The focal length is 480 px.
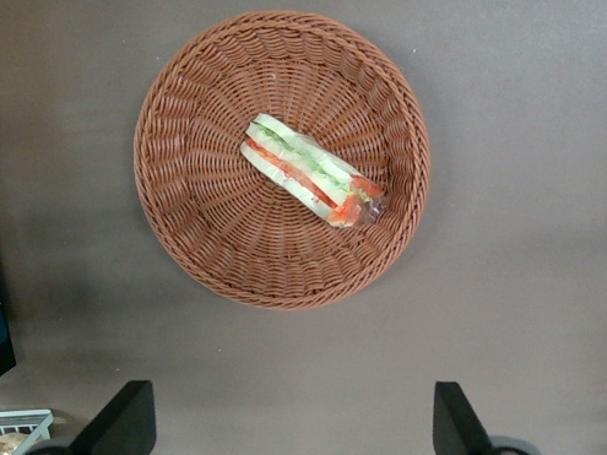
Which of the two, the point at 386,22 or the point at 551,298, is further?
the point at 551,298

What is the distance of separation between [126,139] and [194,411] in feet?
1.13

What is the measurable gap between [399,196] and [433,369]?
22.9 centimetres

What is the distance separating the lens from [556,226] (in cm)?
50.9

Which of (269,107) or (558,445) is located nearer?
(269,107)

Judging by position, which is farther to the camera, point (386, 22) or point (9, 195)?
point (9, 195)

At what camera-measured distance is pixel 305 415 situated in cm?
59.7

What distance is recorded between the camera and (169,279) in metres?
0.57

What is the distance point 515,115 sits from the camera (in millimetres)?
485

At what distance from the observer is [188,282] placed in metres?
0.57

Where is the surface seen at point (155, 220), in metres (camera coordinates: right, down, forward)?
(-0.151, -0.007, 0.498)

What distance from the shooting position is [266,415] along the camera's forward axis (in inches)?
23.72

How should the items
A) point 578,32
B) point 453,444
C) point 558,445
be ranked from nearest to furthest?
point 453,444, point 578,32, point 558,445

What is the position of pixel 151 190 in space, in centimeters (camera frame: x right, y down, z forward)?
(-15.3, -3.7, 49.0)

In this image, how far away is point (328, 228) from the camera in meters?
0.52

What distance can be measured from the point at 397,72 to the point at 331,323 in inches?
11.44

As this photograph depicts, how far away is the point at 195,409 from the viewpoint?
610mm

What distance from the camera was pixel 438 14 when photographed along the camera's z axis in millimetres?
469

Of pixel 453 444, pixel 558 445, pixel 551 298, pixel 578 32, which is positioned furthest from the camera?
pixel 558 445

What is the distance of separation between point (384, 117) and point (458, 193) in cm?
11.9

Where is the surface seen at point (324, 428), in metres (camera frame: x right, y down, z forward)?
(0.027, 0.257, 0.600)

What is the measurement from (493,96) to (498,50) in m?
0.04

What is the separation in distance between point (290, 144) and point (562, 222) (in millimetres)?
312
